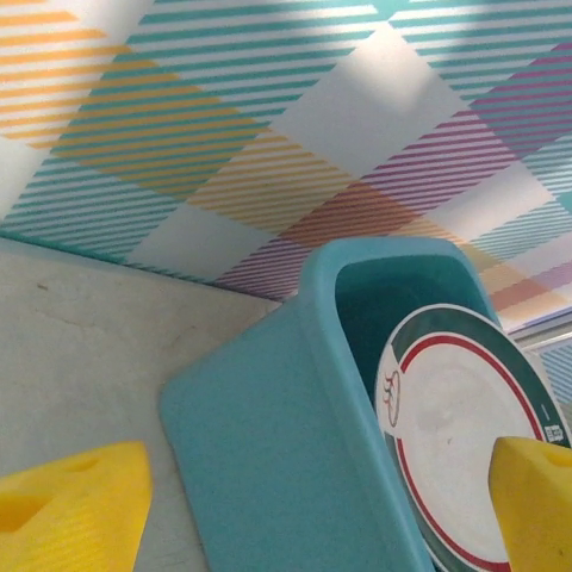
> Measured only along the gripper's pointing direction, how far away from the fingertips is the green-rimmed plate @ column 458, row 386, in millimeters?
186 mm.
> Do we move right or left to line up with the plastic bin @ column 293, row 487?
Left.
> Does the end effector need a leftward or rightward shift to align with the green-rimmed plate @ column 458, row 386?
Right.
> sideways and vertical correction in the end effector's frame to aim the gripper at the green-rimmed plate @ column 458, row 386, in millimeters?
97 mm right, 126 mm down.
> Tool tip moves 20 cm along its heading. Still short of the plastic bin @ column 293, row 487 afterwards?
No.
